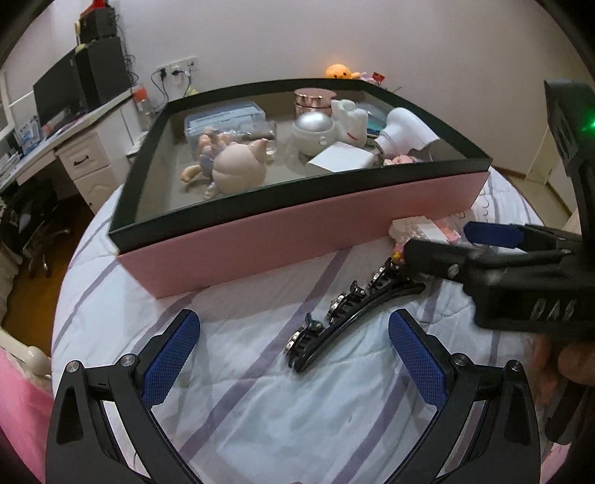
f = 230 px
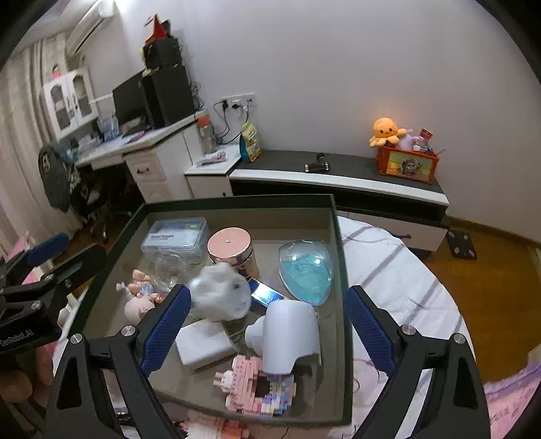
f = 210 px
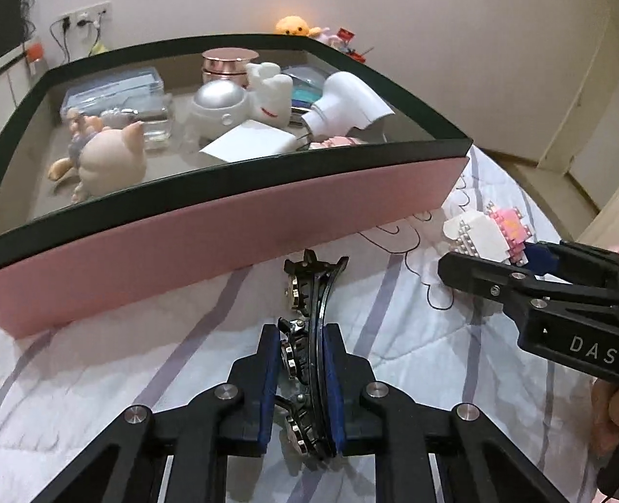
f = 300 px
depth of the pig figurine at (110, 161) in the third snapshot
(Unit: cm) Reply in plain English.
Around 12.1 cm.
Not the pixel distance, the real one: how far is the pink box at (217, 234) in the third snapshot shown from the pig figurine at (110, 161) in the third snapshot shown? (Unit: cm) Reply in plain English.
Around 7.4 cm, point to point.
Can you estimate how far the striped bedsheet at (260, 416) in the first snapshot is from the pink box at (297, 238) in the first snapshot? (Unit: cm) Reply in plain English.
They're about 9.3 cm apart.
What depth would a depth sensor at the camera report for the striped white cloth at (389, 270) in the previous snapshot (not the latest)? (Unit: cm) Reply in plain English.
Approximately 21.0 cm.
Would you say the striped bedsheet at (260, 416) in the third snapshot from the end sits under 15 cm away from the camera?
yep
